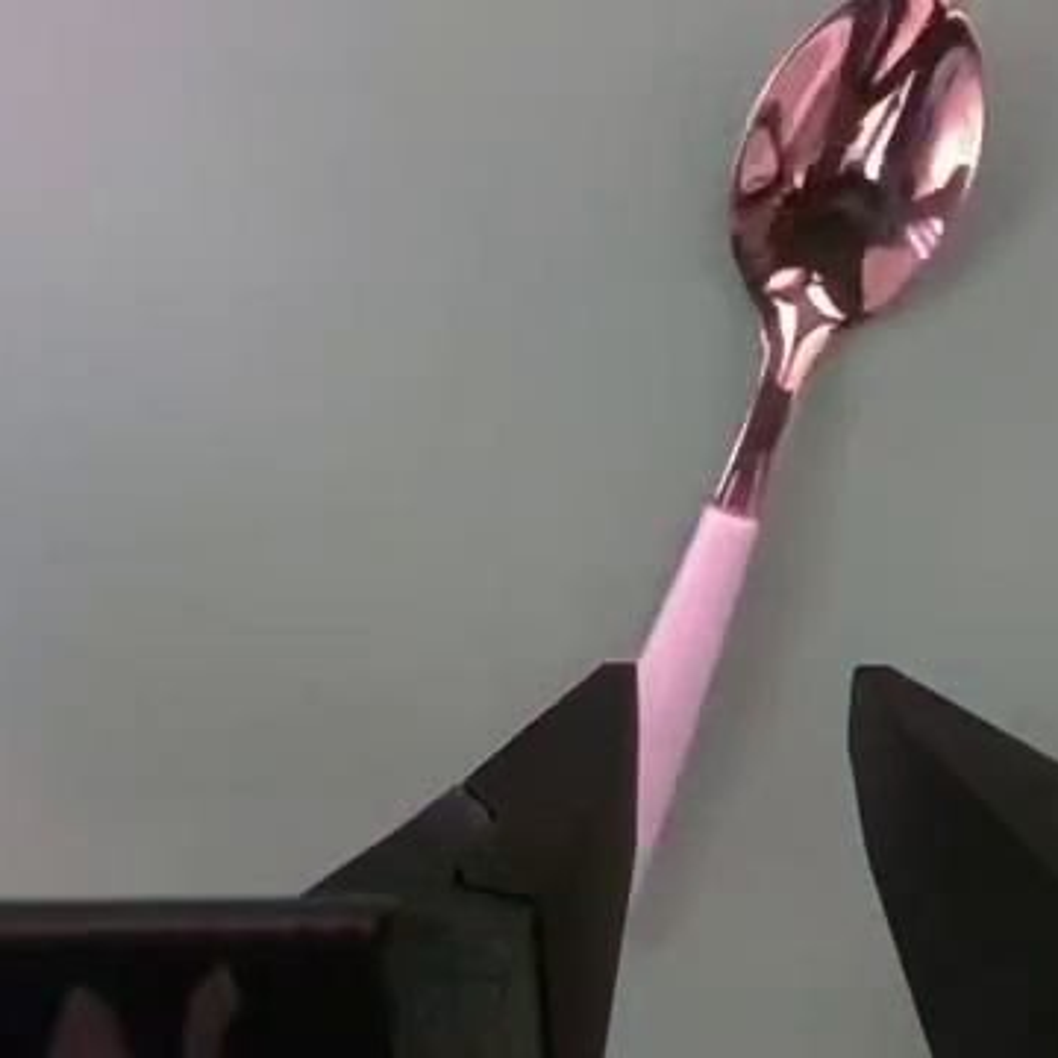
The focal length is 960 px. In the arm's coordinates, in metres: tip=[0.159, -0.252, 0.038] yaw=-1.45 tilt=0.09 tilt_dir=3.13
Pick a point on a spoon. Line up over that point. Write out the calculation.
Spoon: pixel (762, 398)
Spot straight below the gripper: (730, 550)
Offset right in the picture ≈ 0.004 m
Offset up in the picture ≈ 0.025 m
Picture right, in the arm's axes = (cos(yaw), sin(yaw)) = (cos(-1.45), sin(-1.45)) = (0.121, -0.993)
Picture up, in the arm's axes = (-sin(yaw), cos(yaw)) = (0.993, 0.121)
Move = offset right · picture right + offset up · picture up = 0.004 · (0.121, -0.993) + 0.025 · (0.993, 0.121) = (0.025, -0.001) m
Target = tip + move = (0.159, -0.252) + (0.025, -0.001) = (0.184, -0.253) m
Length of the move = √(0.025² + (-0.001)²) = 0.025 m
Lined up to begin with (within 0.02 m)? 0.025 ≥ 0.02, so no
